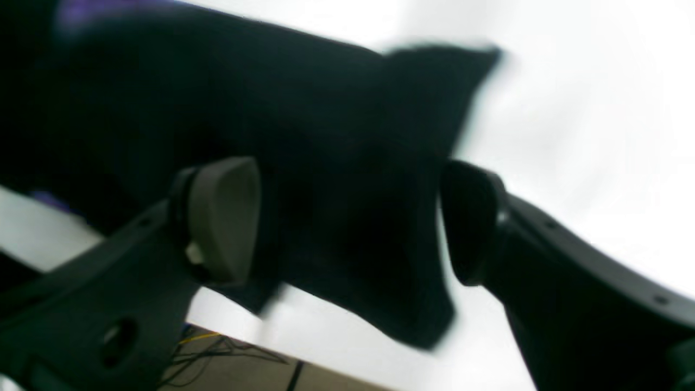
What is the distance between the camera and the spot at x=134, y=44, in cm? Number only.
16.2
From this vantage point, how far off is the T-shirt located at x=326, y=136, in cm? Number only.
18.8
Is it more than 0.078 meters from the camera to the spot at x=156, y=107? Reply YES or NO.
YES
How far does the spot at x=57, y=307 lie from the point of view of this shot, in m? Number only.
0.046
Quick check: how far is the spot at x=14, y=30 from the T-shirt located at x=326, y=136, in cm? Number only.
19.4
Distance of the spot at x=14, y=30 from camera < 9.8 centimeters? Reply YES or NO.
NO
